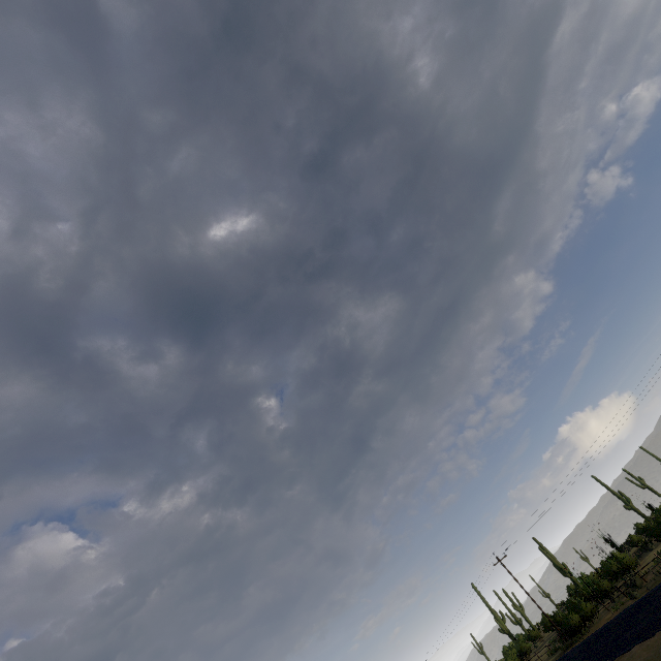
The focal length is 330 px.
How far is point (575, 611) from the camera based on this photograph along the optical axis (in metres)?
29.9

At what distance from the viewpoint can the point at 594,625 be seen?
28.8 meters

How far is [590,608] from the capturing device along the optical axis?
29.6 meters

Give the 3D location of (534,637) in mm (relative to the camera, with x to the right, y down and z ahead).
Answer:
(32441, 48867, 52562)

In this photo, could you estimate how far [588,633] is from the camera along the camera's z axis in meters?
28.2

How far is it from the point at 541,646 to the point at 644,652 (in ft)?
152

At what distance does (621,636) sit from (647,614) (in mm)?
2116

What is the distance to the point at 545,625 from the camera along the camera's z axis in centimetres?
4544

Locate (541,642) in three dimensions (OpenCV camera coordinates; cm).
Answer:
(3125, 4623, 4891)

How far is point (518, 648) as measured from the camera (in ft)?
158

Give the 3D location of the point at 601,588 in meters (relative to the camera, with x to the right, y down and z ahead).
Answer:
(26.92, 25.58, 32.81)

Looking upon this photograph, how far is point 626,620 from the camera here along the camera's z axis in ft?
70.4

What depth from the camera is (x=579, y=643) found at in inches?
1064

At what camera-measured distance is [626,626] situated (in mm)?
20219
